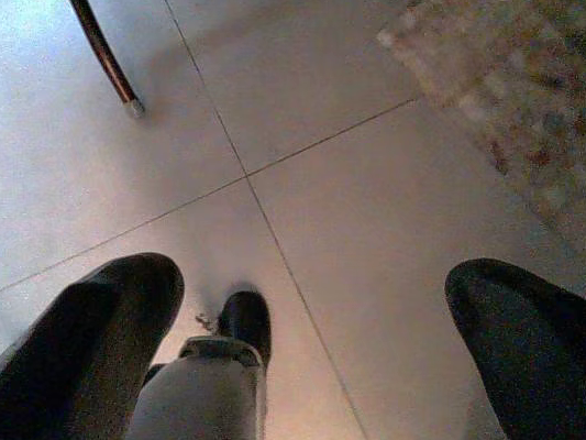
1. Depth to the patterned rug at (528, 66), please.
26.1 inches.
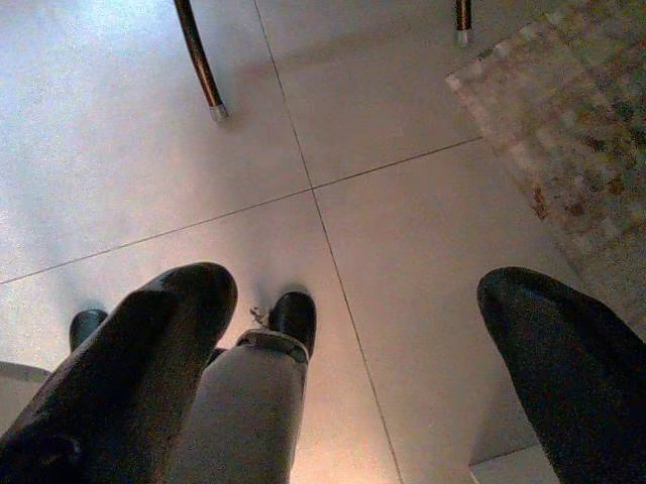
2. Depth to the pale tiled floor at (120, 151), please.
24.8 inches.
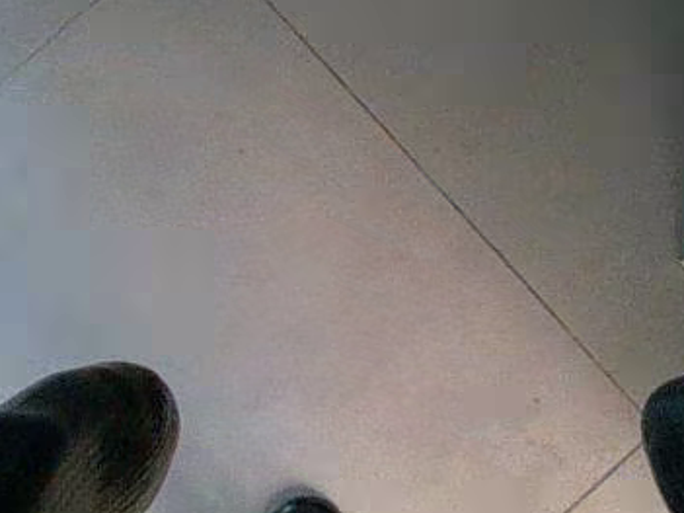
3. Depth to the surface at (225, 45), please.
25.8 inches.
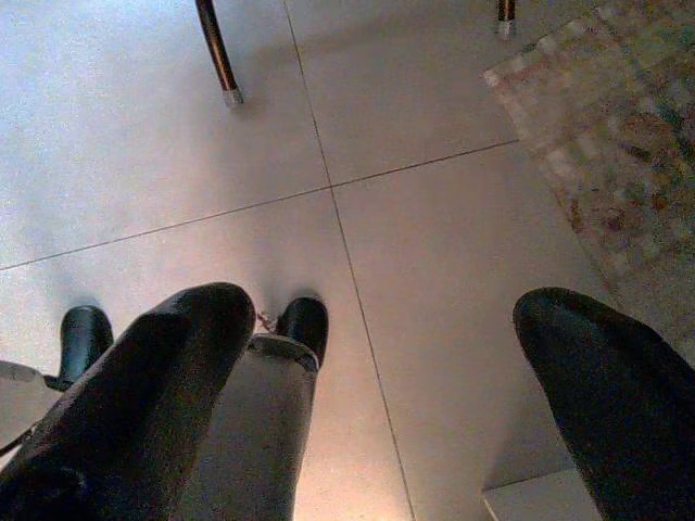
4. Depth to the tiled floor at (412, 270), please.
24.4 inches.
